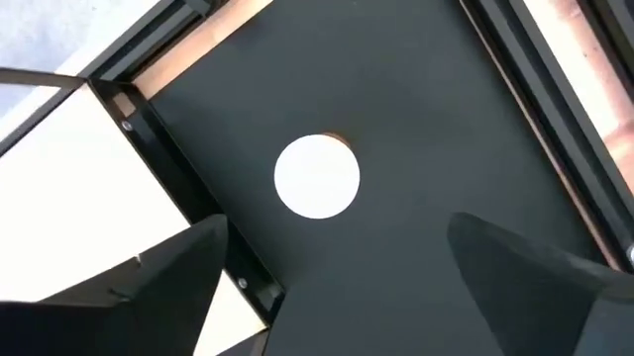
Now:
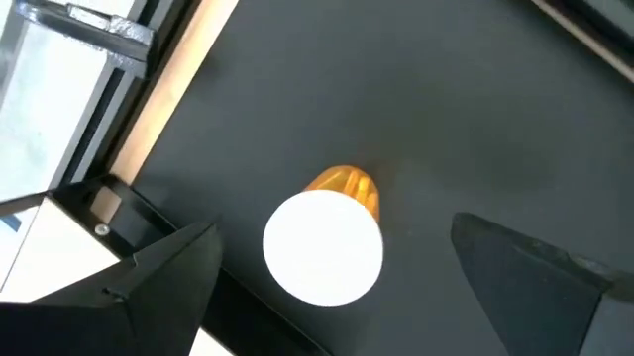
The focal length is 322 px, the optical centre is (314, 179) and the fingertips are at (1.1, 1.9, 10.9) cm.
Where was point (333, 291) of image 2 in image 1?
[319, 203]
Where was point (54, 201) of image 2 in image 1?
[92, 88]
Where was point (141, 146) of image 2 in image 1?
[169, 70]
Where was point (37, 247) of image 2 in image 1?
[61, 125]
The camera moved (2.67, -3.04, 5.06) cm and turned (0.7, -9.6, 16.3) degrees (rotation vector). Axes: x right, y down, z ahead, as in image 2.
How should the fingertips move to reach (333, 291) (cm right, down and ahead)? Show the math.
In image 1: (319, 203)
Lens distortion: small
Corrected for the turn = (319, 203) rotated by (-0.7, 9.6, -16.3) degrees = (380, 197)
Parallax in y = 197 − 291 = -94 px
Pixels from centre = 197 − 179 = 18 px
Depth = (focal length × move down − pixels from centre × move ahead) ÷ parallax = (322 × (-3.04) − 18 × 5.06) ÷ (-94) = (-978.88 − 91.08) ÷ (-94) = -1069.96 ÷ (-94) = 11.4 cm
Right of the camera = (x − centre x) × depth ÷ focal length = (333 − 314) × 11.4 ÷ 322 = 0.7 cm
Down from the camera = (y − centre y) × depth ÷ focal length = (291 − 179) × 11.4 ÷ 322 = 4.0 cm
Offset = (right, down, depth) − fingertips = (0.7, 4.0, 11.4) − (1.1, 1.9, 10.9) = (-0.4, 2.1, 0.5) cm
Is that point where the fingertips would close? no
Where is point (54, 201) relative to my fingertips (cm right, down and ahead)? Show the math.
In image 1: (92, 88)
Lens distortion: small
Corrected for the turn = (92, 88) rotated by (-0.7, 9.6, -16.3) degrees = (150, 153)
Parallax in x = 150 − 54 = 96 px
Pixels from centre = 150 − 314 = -164 px
Depth = (focal length × move right − pixels from centre × move ahead) ÷ parallax = (322 × 2.67 − (-164) × 5.06) ÷ 96 = (859.74 − (-829.84)) ÷ 96 = 1689.58 ÷ 96 = 17.6 cm
Right of the camera ≈ -14.4 cm
Down from the camera ≈ 1.2 cm
Offset = (right, down, depth) − fingertips = (-14.4, 1.2, 17.6) − (1.1, 1.9, 10.9) = (-15.5, -0.7, 6.7) cm
Is that point where the fingertips would close? no
